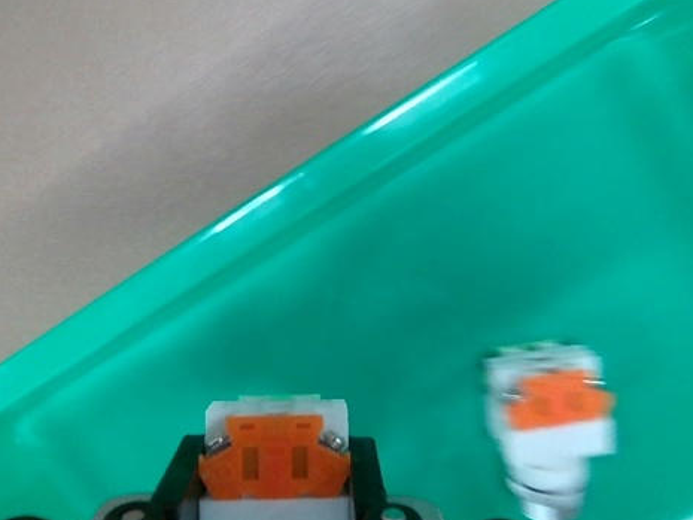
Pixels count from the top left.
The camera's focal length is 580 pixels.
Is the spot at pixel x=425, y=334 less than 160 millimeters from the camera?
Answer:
no
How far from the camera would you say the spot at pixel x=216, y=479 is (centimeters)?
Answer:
It's about 13.8 centimeters away.
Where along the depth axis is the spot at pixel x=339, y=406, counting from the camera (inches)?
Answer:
Close to 6.1 inches.
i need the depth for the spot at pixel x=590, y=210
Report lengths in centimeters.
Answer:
I'd estimate 22.2 centimeters.
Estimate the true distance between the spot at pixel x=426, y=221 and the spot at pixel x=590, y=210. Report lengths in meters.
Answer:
It comes to 0.062 meters.
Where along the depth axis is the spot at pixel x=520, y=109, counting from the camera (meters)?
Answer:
It's 0.209 meters away.
